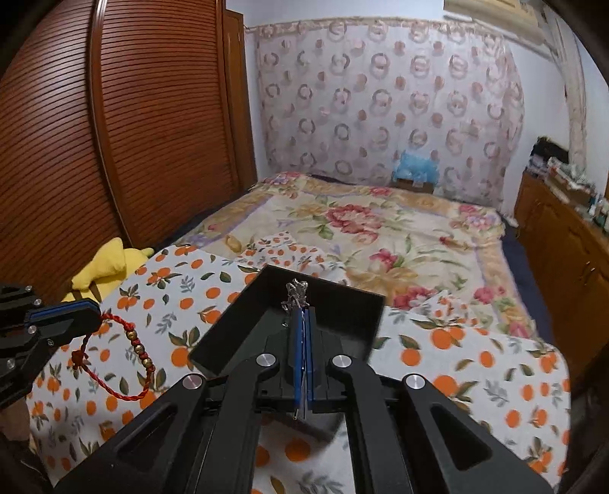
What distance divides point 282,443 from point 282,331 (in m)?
0.132

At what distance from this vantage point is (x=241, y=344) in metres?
0.226

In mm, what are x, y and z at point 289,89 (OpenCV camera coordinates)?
(-117, -1452, 1668)

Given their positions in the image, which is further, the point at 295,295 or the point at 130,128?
the point at 130,128

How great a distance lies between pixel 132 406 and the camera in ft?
0.525

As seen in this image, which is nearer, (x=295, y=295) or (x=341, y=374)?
(x=341, y=374)

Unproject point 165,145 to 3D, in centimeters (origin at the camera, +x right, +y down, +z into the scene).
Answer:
(-57.7, -46.5, 78.2)

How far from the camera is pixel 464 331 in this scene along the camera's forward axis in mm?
209

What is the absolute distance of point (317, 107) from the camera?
1.693 m

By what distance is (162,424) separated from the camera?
47 millimetres

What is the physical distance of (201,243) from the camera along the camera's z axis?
2.613 ft

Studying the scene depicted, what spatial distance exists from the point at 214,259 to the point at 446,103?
1929 millimetres

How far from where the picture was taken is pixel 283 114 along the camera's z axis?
6.013ft

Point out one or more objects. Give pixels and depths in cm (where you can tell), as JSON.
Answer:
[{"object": "red bracelet", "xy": [114, 361]}, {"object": "silver hairpin", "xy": [297, 294], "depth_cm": 13.9}, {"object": "black box", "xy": [342, 315], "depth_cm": 22.3}]

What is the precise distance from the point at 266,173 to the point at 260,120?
21.85 inches

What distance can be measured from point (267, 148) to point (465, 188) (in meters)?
1.828

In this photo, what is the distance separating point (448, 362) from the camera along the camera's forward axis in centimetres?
18.8

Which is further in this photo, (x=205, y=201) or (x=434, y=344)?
(x=205, y=201)
